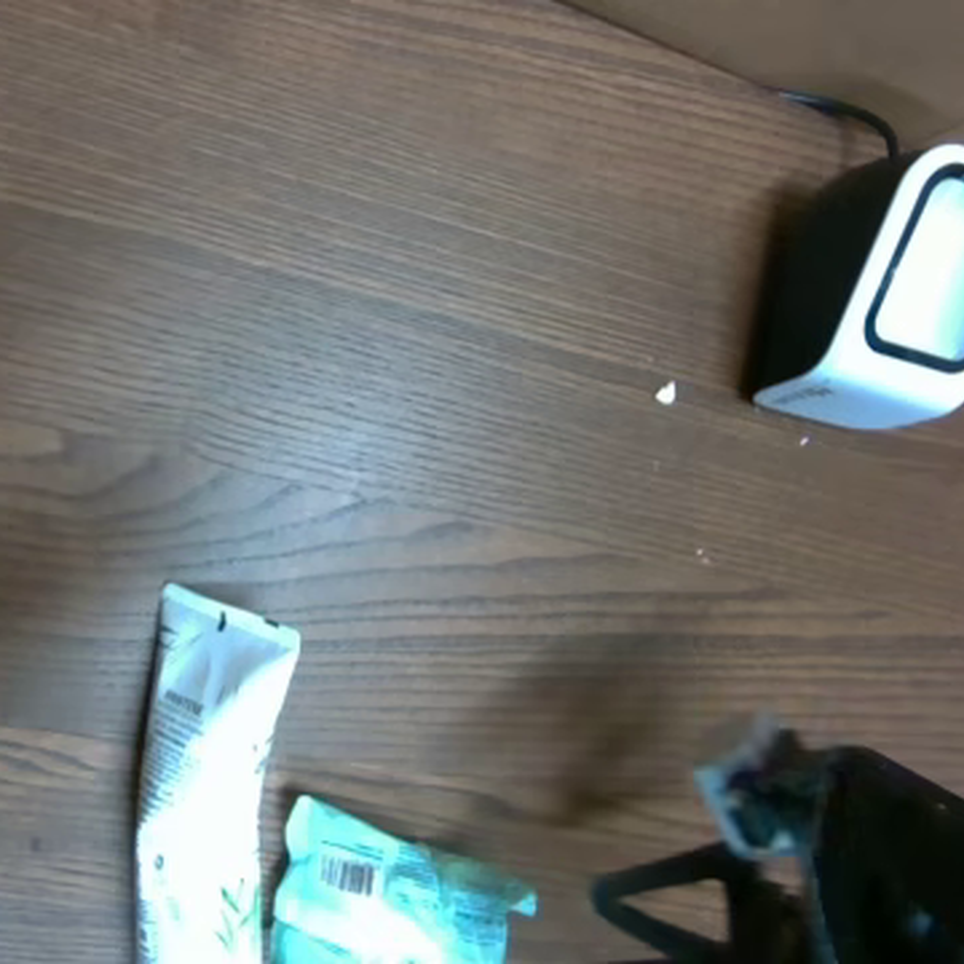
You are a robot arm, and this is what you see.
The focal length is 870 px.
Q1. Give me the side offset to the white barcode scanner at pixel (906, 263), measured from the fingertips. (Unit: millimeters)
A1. Right 245 mm.

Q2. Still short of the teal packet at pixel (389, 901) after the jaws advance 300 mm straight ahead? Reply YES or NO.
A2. NO.

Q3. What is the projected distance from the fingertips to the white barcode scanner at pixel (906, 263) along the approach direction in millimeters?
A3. 318 mm.

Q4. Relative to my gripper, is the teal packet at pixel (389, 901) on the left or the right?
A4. Right.

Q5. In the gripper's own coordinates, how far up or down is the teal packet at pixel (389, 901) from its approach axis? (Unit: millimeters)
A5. Down 240 mm.

